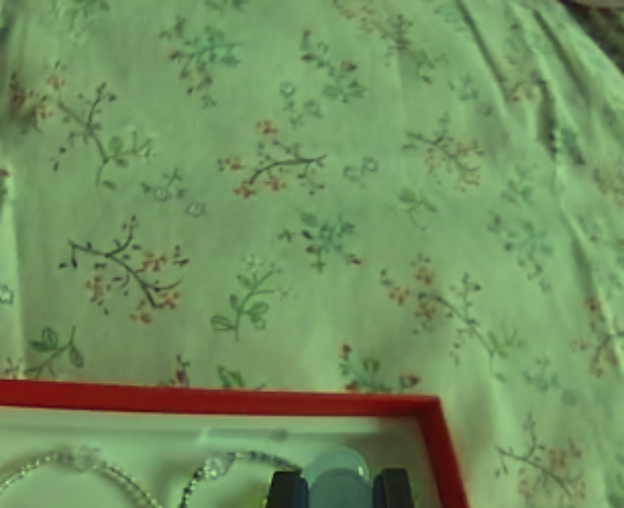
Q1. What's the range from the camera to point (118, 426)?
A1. Roughly 21 centimetres.

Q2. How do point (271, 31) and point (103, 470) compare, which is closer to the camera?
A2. It's point (103, 470).

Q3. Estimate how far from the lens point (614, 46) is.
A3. 63 centimetres from the camera.

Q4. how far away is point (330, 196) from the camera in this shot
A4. I'd estimate 36 centimetres.

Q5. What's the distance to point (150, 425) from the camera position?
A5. It's 21 centimetres away.

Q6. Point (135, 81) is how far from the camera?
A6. Looks like 34 centimetres.

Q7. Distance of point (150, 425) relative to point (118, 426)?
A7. It comes to 1 centimetre.

